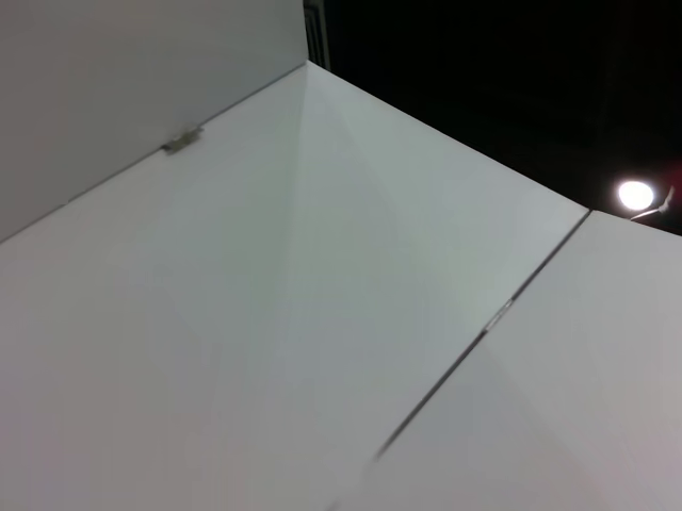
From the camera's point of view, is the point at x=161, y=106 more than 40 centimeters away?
Yes
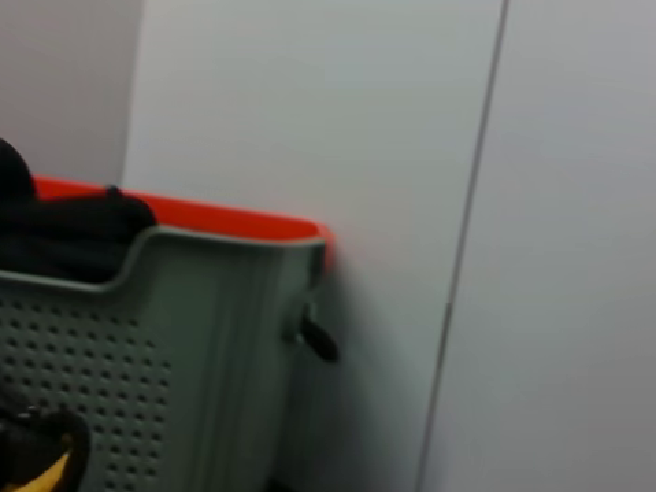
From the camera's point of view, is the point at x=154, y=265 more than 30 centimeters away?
Yes
